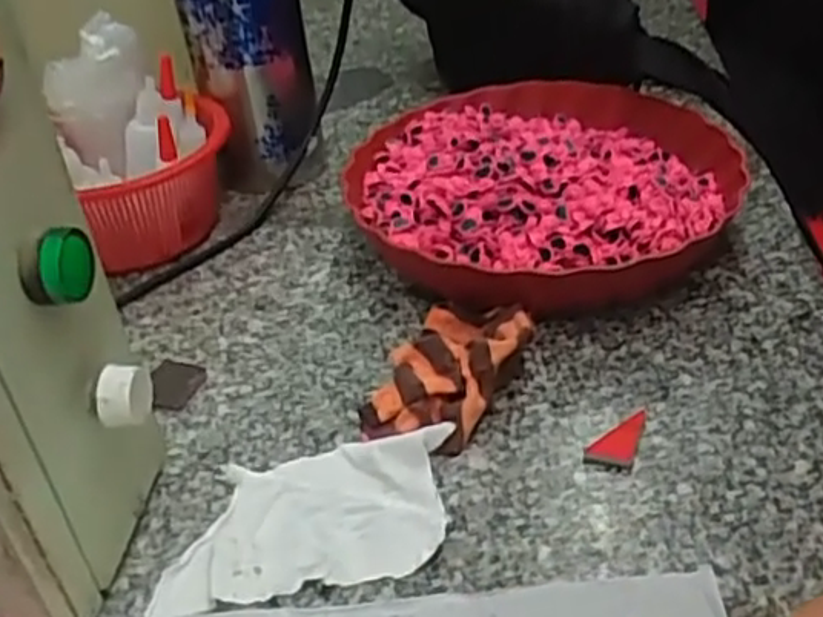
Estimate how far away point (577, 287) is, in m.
0.584
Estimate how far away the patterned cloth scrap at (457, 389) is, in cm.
49.7
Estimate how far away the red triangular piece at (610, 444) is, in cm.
46.7
